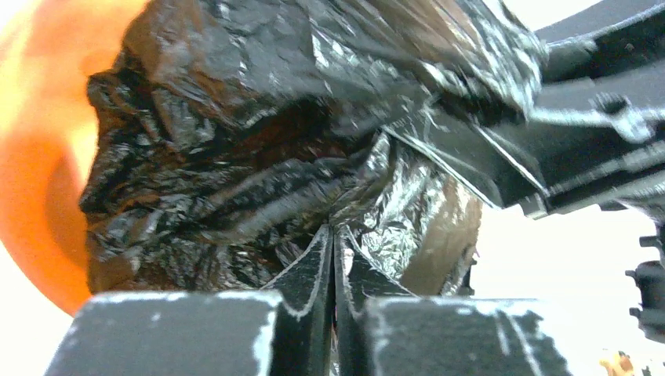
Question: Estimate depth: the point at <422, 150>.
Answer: 146mm

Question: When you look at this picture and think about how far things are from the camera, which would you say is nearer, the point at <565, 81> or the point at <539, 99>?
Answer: The point at <539, 99>

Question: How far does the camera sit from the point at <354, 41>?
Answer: 128mm

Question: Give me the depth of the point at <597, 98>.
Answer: 121mm

